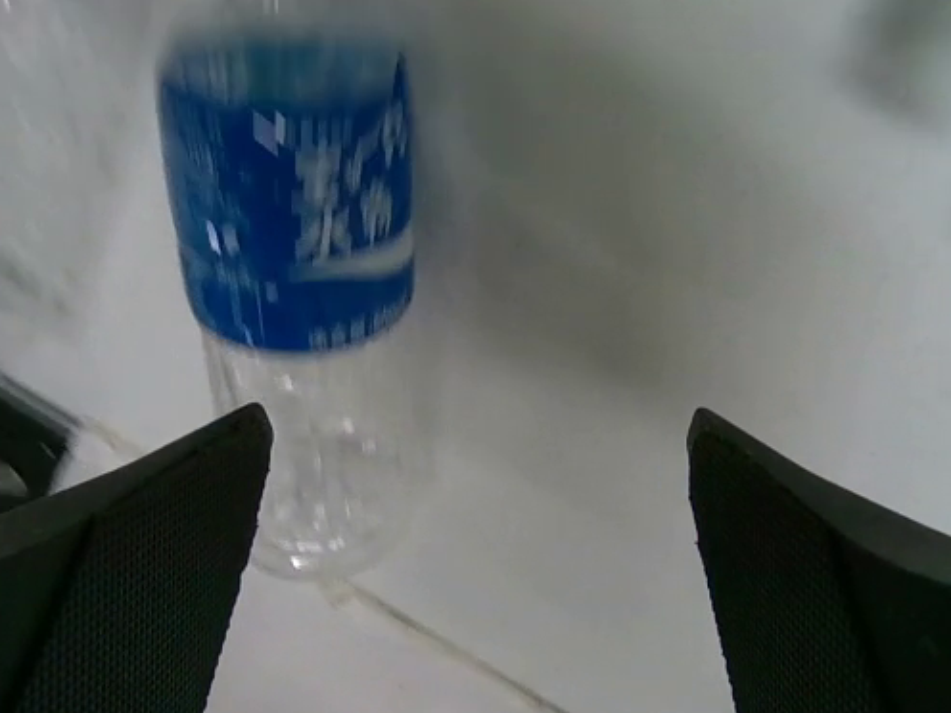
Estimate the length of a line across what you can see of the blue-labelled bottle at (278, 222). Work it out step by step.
Actual size ≈ 6.3 cm
Edges: (175, 225), (411, 220)
Size in the image = √((411 - 175)² + (225 - 220)²) = 236 px
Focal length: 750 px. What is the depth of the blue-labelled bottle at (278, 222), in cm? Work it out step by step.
Depth = focal length · actual size / size in the image = 750 · 6.3 / 236 = 20.0 cm
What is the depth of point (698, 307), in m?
0.23
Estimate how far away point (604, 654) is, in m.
0.34
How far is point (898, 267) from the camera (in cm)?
21.2
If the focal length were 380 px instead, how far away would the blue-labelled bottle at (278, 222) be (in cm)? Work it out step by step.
Depth = focal length · actual size / size in the image = 380 · 6.3 / 236 = 10.1 cm
